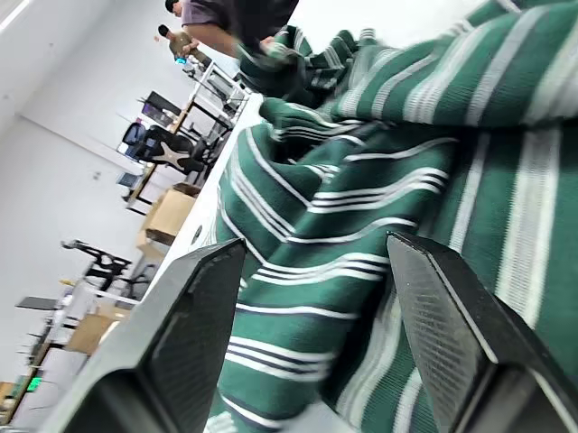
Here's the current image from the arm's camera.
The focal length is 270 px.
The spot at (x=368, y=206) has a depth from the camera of 136 mm.
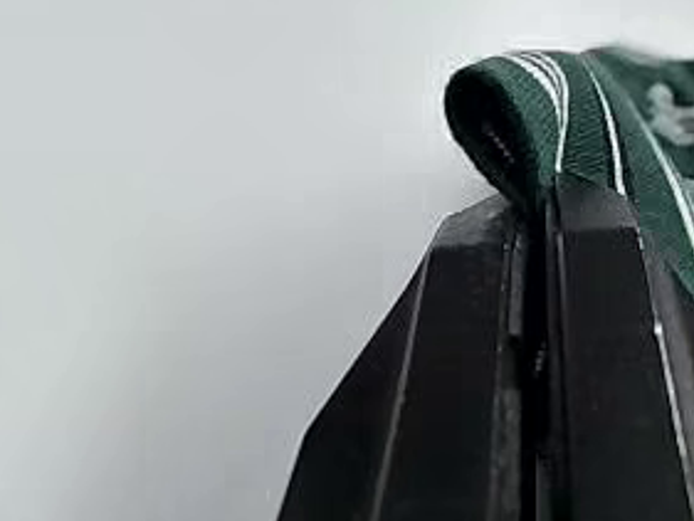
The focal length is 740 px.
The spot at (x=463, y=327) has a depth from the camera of 66 mm.
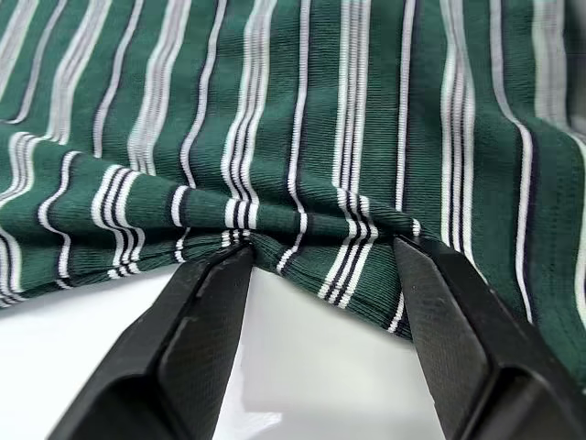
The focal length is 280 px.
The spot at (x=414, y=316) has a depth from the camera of 77 mm.
